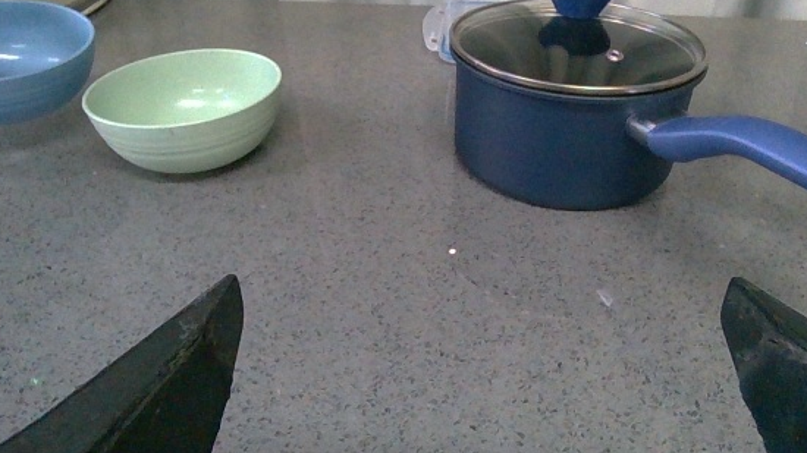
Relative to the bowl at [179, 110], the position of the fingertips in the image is lower.
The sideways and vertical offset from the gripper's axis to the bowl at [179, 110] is 7.9 in to the left and 5.0 in down.
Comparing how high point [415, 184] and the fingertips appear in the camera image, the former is higher.
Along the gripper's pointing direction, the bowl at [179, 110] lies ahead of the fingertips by 13.4 in.
